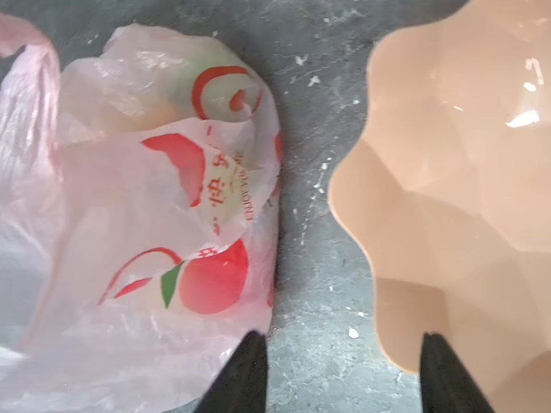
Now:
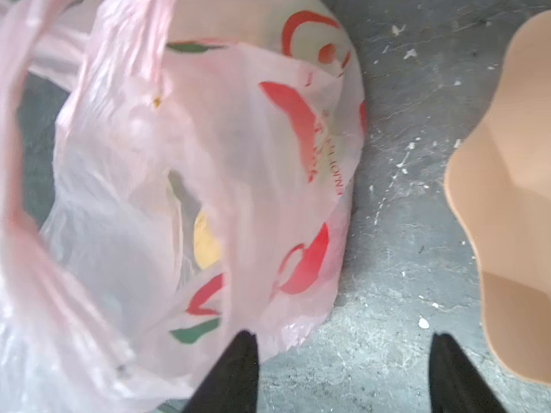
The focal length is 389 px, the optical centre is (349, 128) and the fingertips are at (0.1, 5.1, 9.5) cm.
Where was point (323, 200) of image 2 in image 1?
[231, 229]
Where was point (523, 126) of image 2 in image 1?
[402, 136]
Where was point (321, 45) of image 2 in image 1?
[231, 95]
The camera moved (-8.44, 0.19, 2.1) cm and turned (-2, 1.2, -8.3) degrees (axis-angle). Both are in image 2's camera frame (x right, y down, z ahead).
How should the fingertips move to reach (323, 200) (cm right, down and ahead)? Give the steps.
Match in image 1: (231, 229)
Lens distortion: small
Without the rotation = (231, 229) rotated by (2, -1.2, 8.3) degrees = (211, 197)
Disparity in x = 211 - 323 = -112 px
Pixels from centre = 211 - 349 = -138 px
Depth = (focal length * move right - pixels from centre * move ahead) / disparity = (389 * (-8.44) - (-138) * 2.1) / (-112) = (-3283.16 - (-289.8)) / (-112) = -2993.36 / (-112) = 26.7 cm
Right of the camera ≈ -1.8 cm
Down from the camera ≈ 4.6 cm
Offset = (right, down, depth) - fingertips = (-1.8, 4.6, 26.7) - (0.1, 5.1, 9.5) = (-1.9, -0.5, 17.2) cm
Would the fingertips close on that exact spot? no
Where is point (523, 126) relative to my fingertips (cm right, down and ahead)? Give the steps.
Match in image 1: (402, 136)
Lens distortion: small
Without the rotation = (402, 136) rotated by (2, -1.2, 8.3) degrees = (393, 129)
Disparity in x = 393 - 523 = -130 px
Pixels from centre = 393 - 349 = 44 px
Depth = (focal length * move right - pixels from centre * move ahead) / disparity = (389 * (-8.44) - 44 * 2.1) / (-130) = (-3283.16 - 92.4) / (-130) = -3375.56 / (-130) = 26.0 cm
Right of the camera = (x - centre x) * depth / focal length = (523 - 349) * 26.0 / 389 = 11.6 cm
Down from the camera = (y - centre y) * depth / focal length = (126 - 128) * 26.0 / 389 = -0.1 cm
Offset = (right, down, depth) - fingertips = (11.6, -0.1, 26.0) - (0.1, 5.1, 9.5) = (11.5, -5.2, 16.5) cm
Would the fingertips close on that exact spot? no
